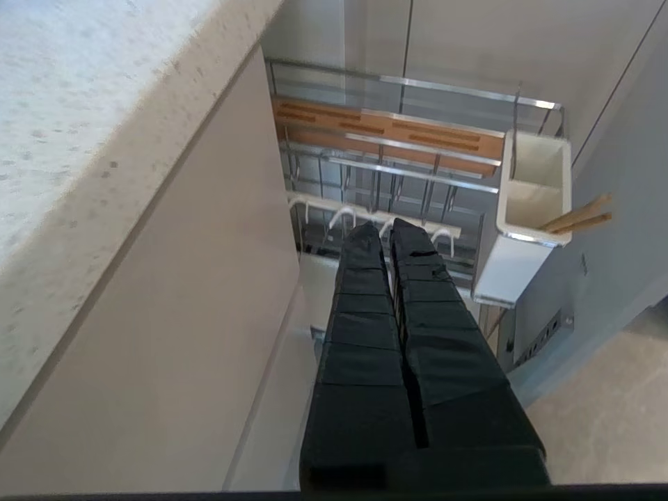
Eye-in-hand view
The point at column 640, row 465 is at a depth of 0.824 m.
How much farther the point at column 563, row 35 is than the point at column 133, row 136 from the camera: 0.426 m.
In the depth comparison of the point at column 301, row 177 and the point at column 34, row 456, the closer one is the point at column 34, row 456.
Comparing how far the point at column 170, row 417 and the point at column 317, row 89 are from the camera, the farther is the point at column 317, row 89.
From the point at column 640, row 465 to the point at column 133, row 136 it is 1.021 m.
